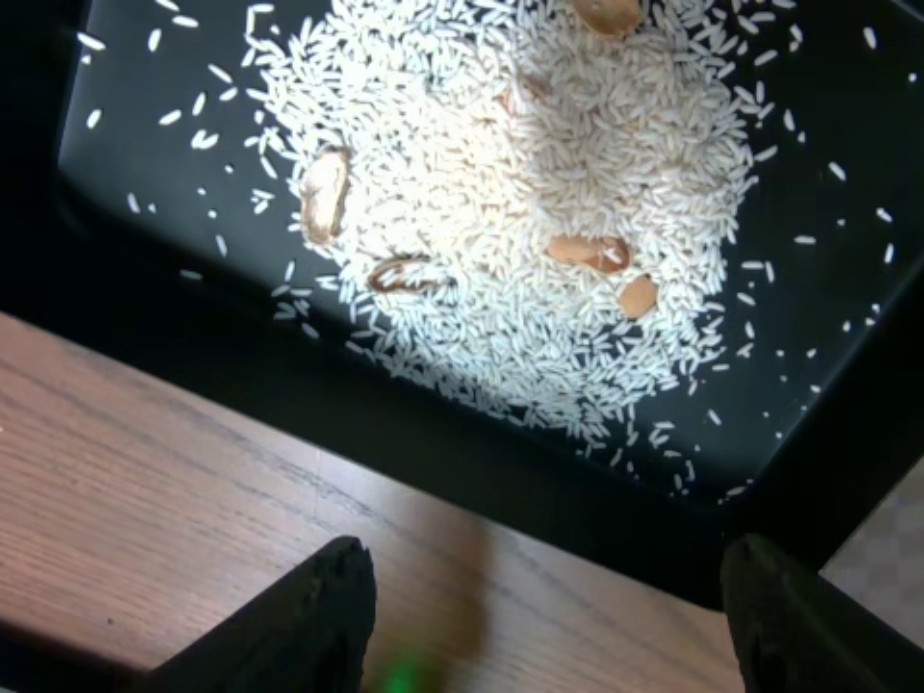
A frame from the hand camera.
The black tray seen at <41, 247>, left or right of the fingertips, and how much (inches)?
Best guess: 5.7 in to the left.
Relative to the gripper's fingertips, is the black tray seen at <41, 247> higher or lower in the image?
In the image, the black tray seen at <41, 247> appears higher than the gripper's fingertips.
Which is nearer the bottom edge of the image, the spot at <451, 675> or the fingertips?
The spot at <451, 675> is nearer the bottom of the image than the fingertips.
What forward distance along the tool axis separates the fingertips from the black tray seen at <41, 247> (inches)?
Still 4.1 in.
